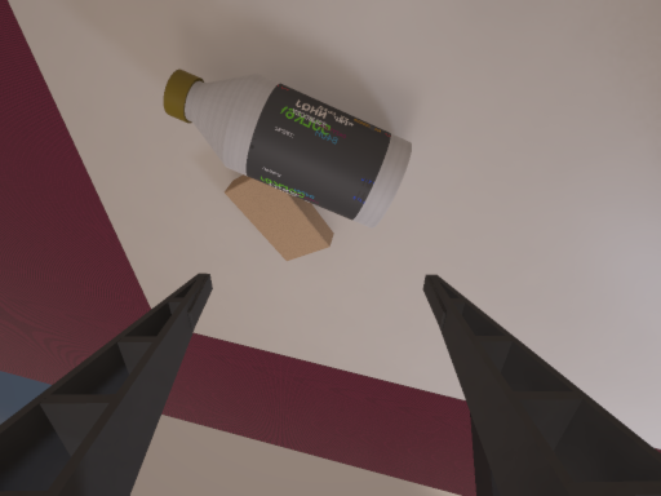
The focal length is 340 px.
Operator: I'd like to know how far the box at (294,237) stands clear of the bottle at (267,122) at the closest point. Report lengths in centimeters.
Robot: 0.6
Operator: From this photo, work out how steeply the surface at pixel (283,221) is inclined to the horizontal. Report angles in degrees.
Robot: 0
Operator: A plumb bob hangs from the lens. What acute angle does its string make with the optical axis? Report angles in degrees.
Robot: 45
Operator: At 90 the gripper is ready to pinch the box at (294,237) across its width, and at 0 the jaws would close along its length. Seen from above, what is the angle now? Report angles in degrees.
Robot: 55
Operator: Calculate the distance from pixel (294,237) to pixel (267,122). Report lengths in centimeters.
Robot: 12.7
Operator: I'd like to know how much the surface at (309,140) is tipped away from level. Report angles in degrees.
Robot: 42
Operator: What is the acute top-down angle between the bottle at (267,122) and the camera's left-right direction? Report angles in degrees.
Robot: 20
